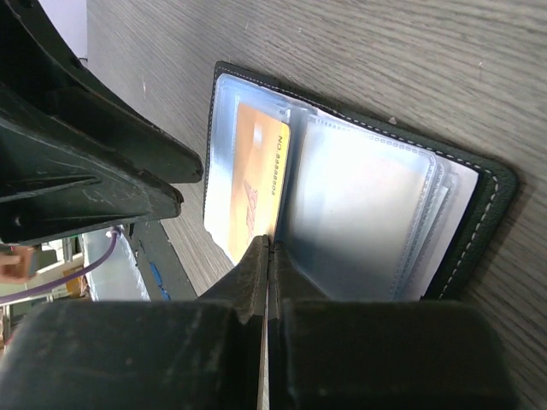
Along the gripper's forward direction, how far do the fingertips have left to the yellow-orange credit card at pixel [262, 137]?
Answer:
35 mm
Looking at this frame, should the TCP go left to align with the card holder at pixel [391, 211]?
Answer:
no
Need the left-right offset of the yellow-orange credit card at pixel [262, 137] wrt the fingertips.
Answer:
left by 3 mm
